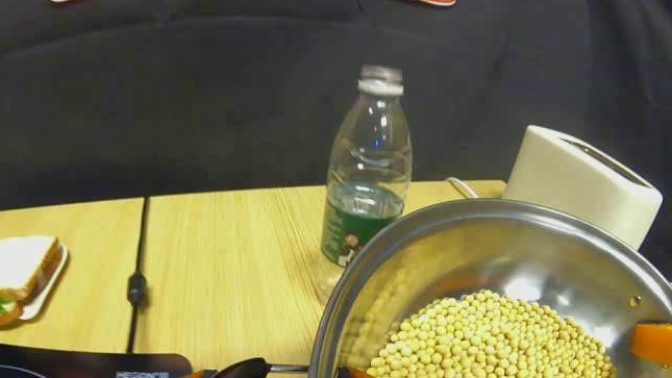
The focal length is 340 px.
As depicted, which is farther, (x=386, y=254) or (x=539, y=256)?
(x=539, y=256)

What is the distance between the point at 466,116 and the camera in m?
0.601

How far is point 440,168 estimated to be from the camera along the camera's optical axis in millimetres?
649

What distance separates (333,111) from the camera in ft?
1.699

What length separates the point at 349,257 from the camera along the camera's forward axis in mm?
262

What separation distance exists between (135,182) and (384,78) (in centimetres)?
45.6

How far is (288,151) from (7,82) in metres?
0.505

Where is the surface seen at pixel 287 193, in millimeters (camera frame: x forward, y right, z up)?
(505, -74, -7)

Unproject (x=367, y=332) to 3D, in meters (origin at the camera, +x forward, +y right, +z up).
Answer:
(0.176, 0.021, -0.092)

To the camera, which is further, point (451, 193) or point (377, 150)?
point (451, 193)

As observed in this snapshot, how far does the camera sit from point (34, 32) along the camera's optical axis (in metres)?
0.291

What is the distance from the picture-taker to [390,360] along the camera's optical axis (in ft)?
0.579

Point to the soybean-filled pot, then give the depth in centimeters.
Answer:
(508, 262), 23.1 centimeters

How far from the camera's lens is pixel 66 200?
451 millimetres

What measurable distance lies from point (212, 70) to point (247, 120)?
0.345ft

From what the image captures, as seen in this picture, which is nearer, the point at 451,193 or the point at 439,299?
the point at 439,299

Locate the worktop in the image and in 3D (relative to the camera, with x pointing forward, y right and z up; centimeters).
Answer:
[216,262], at (33.1, -12.7, -9.0)

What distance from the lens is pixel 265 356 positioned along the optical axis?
23.1cm

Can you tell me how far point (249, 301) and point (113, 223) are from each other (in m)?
0.245
